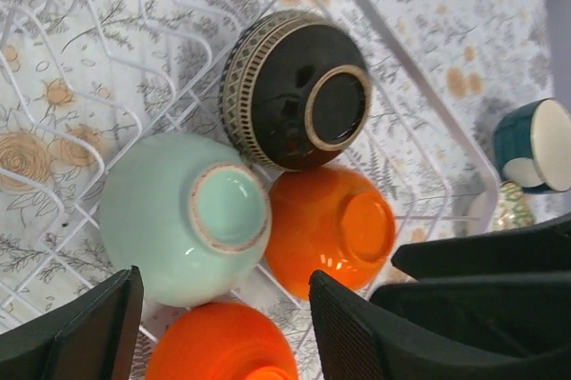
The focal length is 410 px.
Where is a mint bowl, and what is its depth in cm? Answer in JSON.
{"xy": [185, 218], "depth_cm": 22.7}
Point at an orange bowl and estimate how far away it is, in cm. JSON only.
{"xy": [223, 375], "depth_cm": 23.8}
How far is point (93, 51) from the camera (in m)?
0.293
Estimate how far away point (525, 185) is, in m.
0.484
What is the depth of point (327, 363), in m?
0.121
